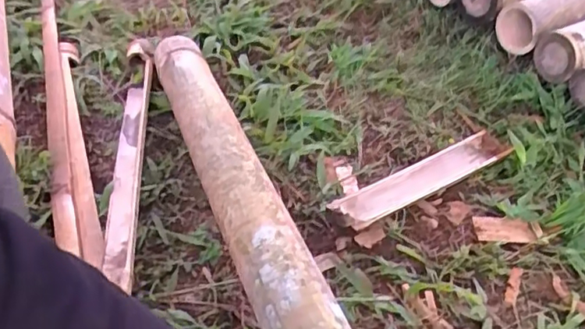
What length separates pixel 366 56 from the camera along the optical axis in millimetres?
1001

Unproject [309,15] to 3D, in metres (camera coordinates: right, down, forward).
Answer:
(0.031, -0.279, 1.108)

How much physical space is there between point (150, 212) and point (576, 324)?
0.50m

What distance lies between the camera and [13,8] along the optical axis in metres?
1.07

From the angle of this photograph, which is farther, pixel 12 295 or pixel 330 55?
pixel 330 55

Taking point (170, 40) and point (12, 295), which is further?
point (170, 40)

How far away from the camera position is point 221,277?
0.67 m

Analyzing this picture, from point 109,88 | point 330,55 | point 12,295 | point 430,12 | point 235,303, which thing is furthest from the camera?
point 430,12

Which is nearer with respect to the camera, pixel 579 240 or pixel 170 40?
pixel 579 240

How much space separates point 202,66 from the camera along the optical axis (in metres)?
0.84

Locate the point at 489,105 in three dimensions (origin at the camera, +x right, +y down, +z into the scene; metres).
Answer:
(0.316, -0.094, 0.951)

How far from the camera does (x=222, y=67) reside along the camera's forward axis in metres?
0.95

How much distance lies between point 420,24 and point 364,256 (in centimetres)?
58.9

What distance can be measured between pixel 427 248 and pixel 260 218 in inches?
9.72

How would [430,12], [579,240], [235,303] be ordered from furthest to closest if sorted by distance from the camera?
1. [430,12]
2. [579,240]
3. [235,303]

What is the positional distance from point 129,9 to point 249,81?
0.989 ft

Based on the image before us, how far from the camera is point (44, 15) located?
101.2 centimetres

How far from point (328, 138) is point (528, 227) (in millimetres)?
289

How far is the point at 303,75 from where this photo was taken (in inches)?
37.50

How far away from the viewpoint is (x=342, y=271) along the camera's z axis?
0.69 metres

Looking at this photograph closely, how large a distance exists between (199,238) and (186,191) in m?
0.08

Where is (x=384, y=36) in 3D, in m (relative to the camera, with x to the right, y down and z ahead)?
(0.169, -0.237, 1.095)

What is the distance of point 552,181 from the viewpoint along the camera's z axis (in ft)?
2.64
